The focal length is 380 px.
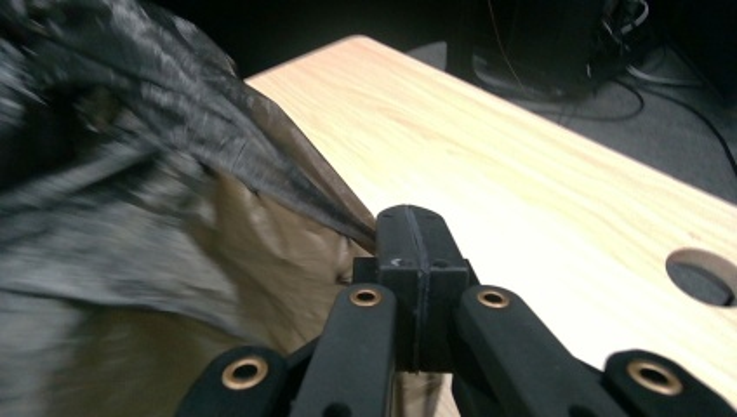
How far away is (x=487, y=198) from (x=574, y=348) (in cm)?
14.3

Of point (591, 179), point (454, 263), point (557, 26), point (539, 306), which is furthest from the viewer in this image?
point (557, 26)

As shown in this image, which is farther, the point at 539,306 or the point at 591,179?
the point at 591,179

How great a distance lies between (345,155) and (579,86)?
1.428m

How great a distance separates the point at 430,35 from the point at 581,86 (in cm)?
62.8

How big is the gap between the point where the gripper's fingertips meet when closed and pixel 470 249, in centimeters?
21.0

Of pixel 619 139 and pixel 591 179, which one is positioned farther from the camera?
pixel 619 139

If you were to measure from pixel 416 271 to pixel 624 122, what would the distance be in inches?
67.23

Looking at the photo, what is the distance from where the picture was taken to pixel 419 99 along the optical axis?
47.0 centimetres

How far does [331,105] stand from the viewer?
484 mm

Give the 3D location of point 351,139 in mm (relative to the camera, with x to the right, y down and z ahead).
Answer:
(-18, -77, 427)

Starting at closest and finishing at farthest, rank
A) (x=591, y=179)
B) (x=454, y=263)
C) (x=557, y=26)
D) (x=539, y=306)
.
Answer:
(x=454, y=263), (x=539, y=306), (x=591, y=179), (x=557, y=26)

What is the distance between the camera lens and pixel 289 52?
123.6cm

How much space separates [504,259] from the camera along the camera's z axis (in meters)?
0.297

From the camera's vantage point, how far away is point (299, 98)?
504 millimetres

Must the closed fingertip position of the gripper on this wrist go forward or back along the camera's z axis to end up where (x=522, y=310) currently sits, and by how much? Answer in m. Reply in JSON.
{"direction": "back", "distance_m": 0.045}

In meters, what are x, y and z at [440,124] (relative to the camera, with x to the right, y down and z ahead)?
(0.083, -0.096, 0.430)

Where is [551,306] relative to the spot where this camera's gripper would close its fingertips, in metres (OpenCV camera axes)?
(0.121, 0.063, 0.154)

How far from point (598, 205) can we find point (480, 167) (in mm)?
107

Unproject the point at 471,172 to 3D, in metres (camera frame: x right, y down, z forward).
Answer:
(0.101, -0.035, 0.369)

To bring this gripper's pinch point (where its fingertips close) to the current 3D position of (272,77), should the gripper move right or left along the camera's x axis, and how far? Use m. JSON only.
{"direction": "left", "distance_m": 0.150}

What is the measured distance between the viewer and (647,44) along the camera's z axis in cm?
158.5

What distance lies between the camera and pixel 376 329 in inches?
2.42

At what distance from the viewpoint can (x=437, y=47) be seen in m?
1.589

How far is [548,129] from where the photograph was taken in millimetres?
402

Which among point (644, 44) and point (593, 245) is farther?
point (644, 44)

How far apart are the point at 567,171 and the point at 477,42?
1365mm
